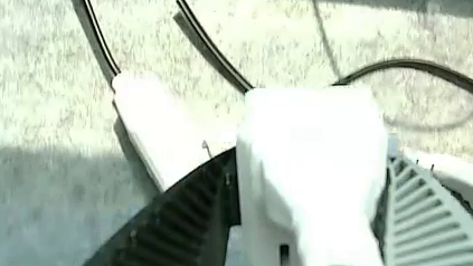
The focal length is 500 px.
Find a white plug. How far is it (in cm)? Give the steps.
Position in the image: (163, 133)
Edges: (131, 138), (185, 107)
Apparent span = sqrt((185 - 131)**2 + (138 - 107)**2) = 62 px
True span ~ 2.4 cm
Distance = focal length * true span / apparent span = 500 * 2.4 / 62 = 19.4 cm
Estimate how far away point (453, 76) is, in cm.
25.7
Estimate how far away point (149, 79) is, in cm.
20.2
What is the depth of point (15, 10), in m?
0.225
